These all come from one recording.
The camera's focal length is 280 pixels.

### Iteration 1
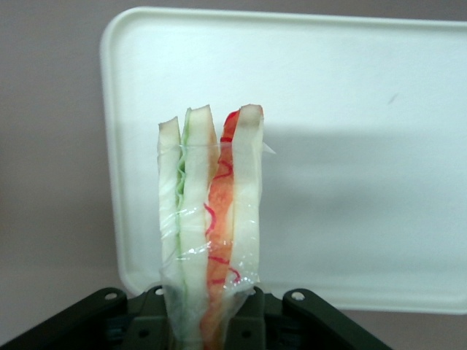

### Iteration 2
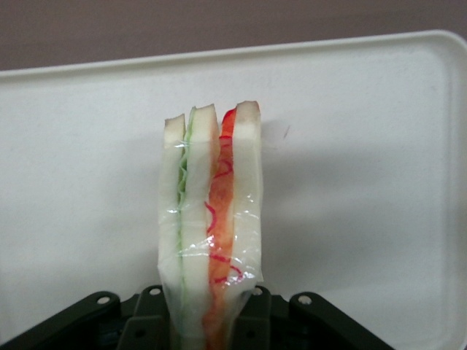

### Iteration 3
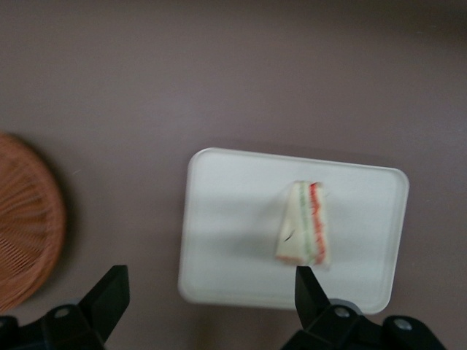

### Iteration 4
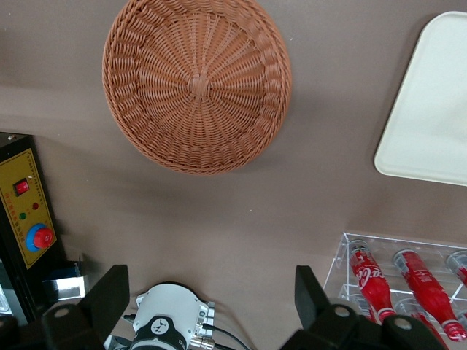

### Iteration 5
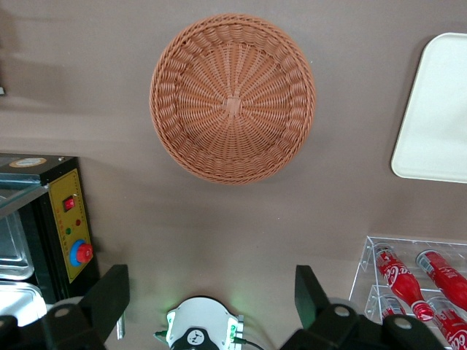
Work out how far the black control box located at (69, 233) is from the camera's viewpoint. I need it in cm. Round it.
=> 59
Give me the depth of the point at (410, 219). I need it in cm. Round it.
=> 62
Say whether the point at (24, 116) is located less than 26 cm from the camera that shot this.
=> No
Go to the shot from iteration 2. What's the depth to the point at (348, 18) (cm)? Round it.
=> 20
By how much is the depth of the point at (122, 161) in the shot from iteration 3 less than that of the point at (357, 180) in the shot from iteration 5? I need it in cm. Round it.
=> 12
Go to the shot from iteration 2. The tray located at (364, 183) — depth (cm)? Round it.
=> 22
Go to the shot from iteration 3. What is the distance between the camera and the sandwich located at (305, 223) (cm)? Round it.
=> 49
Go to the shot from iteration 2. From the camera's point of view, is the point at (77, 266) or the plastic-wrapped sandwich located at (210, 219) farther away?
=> point at (77, 266)
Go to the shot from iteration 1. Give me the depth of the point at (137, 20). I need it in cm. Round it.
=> 23
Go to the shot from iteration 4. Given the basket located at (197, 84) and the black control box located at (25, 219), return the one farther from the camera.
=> black control box
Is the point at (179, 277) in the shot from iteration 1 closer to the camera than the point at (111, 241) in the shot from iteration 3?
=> Yes
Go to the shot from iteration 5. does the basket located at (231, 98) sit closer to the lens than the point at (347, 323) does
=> No
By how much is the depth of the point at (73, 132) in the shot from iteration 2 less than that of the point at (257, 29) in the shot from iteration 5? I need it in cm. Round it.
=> 26
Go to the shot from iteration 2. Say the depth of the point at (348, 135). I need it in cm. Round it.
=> 21
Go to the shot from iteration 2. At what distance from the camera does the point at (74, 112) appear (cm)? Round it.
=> 20
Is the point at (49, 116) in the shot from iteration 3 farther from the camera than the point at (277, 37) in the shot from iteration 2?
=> Yes
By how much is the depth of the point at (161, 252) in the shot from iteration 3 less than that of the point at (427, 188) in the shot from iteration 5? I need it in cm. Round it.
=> 11
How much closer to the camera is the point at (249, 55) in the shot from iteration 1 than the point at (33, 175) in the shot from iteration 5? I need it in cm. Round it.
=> 26
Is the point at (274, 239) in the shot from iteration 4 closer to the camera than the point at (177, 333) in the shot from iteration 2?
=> No
